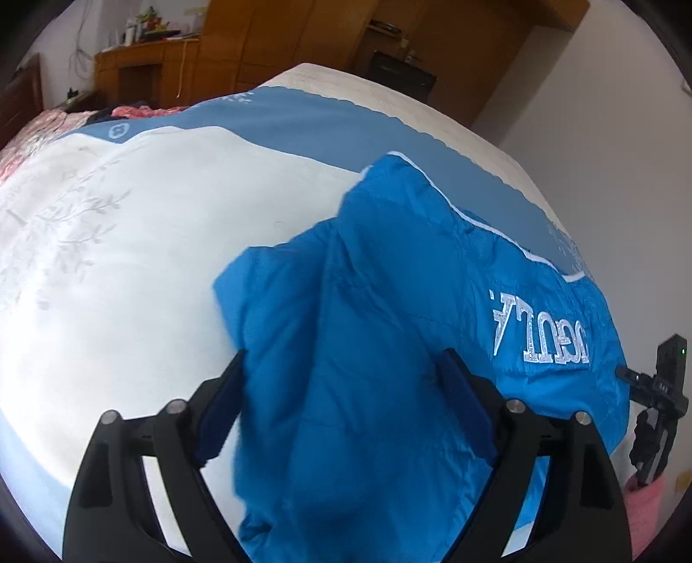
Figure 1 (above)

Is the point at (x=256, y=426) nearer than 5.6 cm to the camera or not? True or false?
false
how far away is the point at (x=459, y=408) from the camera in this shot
approximately 9.4 cm
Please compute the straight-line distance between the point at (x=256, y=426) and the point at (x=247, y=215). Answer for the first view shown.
approximately 15.7 cm
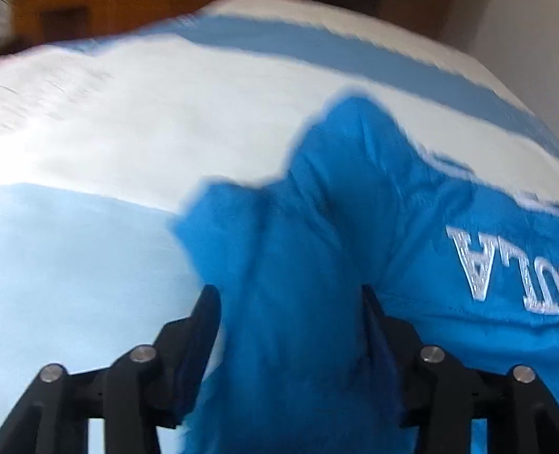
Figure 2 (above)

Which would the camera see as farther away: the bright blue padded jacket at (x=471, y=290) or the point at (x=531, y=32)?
the point at (x=531, y=32)
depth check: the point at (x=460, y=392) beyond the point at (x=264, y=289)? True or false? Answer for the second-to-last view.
false
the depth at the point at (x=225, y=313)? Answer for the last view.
approximately 10.9 cm
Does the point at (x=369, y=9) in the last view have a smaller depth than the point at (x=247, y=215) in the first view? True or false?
false
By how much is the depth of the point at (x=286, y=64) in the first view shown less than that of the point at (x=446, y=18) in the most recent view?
78.1 cm
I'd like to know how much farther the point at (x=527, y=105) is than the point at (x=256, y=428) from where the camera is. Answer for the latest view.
approximately 114.4 cm
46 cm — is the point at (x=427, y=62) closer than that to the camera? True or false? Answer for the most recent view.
false
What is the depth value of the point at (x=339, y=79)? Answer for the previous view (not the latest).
approximately 59.3 cm
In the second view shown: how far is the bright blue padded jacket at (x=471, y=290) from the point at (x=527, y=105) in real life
approximately 174.3 cm
